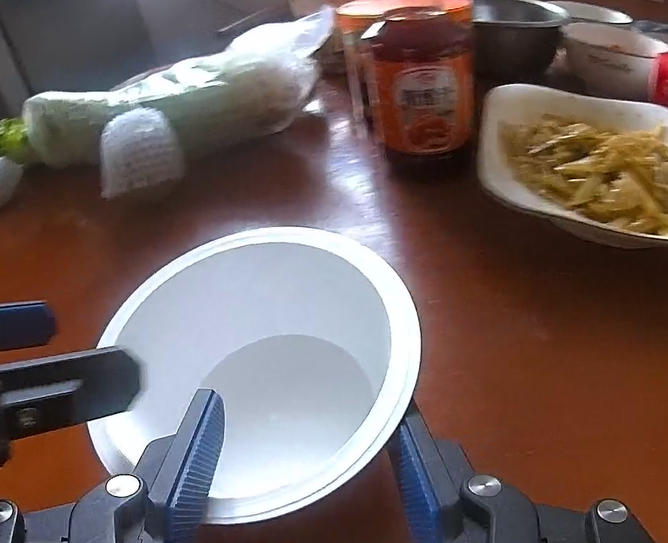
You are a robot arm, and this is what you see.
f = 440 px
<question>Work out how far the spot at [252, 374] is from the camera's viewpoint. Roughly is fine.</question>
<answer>From the viewpoint of this photo, the spot at [252, 374] is 6 inches away.</answer>
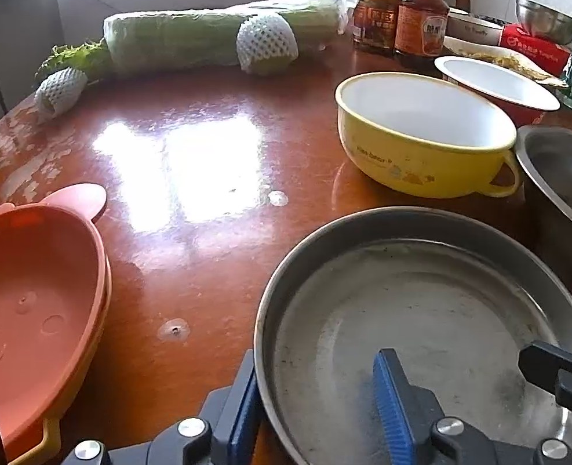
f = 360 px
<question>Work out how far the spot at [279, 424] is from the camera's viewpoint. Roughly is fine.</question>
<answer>From the viewpoint of this photo, the spot at [279, 424] is 4 inches away.</answer>
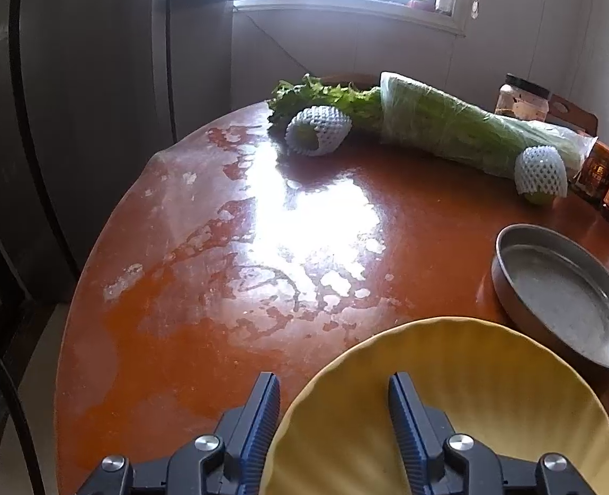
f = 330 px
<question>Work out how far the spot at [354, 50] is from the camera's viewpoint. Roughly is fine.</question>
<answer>From the viewpoint of this photo, the spot at [354, 50] is 44 inches away.</answer>
